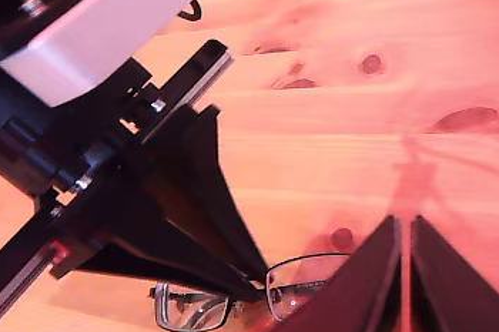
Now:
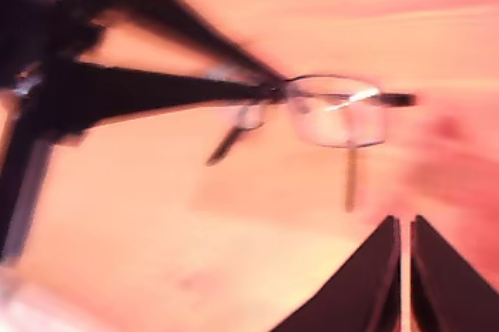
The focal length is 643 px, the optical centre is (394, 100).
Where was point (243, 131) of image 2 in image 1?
hidden
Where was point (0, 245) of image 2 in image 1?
moved
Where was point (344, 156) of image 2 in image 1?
hidden
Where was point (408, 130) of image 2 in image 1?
[306, 238]
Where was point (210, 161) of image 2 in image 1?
hidden
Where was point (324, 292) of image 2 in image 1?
on the gripper
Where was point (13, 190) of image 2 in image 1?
moved
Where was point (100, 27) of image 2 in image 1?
moved
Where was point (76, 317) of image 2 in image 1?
out of view
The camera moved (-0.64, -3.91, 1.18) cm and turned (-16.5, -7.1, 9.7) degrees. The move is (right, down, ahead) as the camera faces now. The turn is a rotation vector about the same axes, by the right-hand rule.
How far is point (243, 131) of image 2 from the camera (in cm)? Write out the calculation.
Same point in image 1: hidden, so can't triangulate
Depth ≈ 42.0 cm
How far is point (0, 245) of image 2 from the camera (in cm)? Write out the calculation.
Same point in image 1: it moved, so can't triangulate
Depth ≈ 22.1 cm
